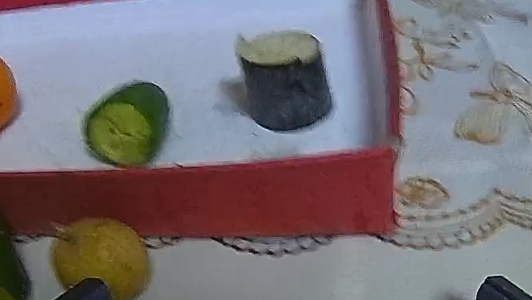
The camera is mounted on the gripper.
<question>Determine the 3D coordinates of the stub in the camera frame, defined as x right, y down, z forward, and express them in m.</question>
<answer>(-0.003, -0.023, 0.231)</answer>
